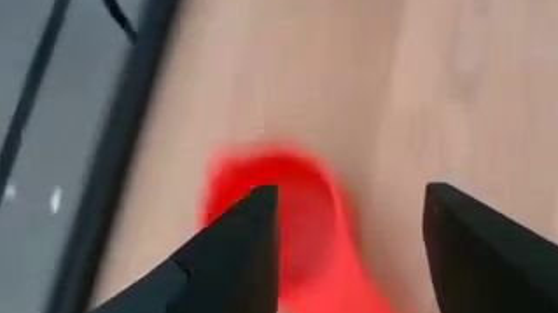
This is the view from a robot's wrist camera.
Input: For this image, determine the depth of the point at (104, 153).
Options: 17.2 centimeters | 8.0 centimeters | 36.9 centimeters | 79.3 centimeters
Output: 36.9 centimeters
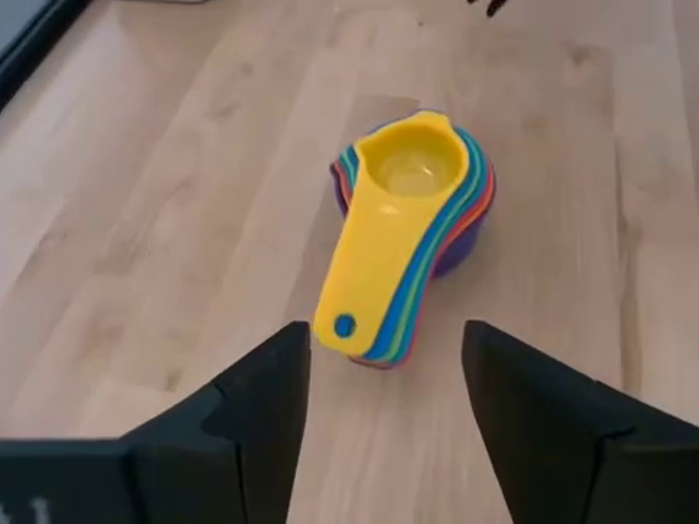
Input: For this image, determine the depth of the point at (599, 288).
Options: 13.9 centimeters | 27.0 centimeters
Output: 27.0 centimeters
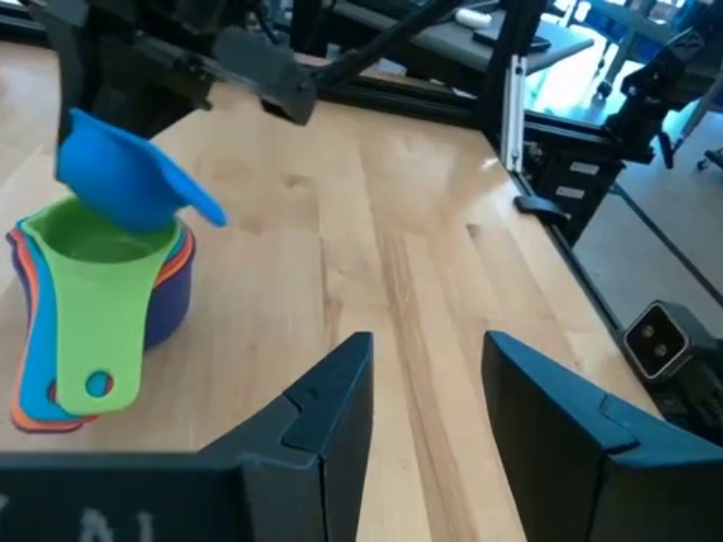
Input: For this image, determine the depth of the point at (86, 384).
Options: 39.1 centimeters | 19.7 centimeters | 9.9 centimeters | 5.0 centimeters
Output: 19.7 centimeters
